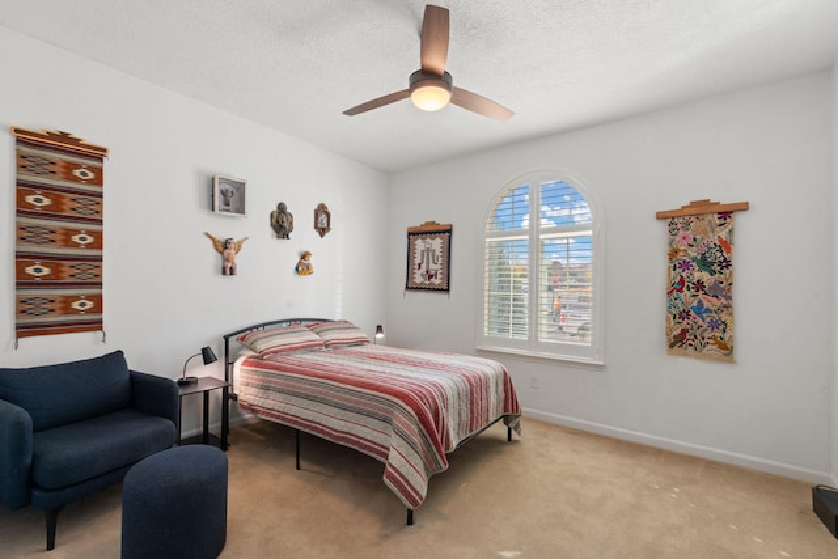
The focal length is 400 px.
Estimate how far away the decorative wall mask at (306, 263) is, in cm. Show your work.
Endpoints: (305, 250), (305, 275)
True span ≈ 28.1 cm
Apparent span = 275 - 250 = 25 px
Distance from the camera = focal length * true span / apparent span = 400 * 28.1 / 25 = 449.6 cm
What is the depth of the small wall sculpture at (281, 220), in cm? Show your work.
Endpoints: (281, 201), (281, 239)
True span ≈ 39.6 cm
Apparent span = 239 - 201 = 38 px
Distance from the camera = focal length * true span / apparent span = 400 * 39.6 / 38 = 416.8 cm
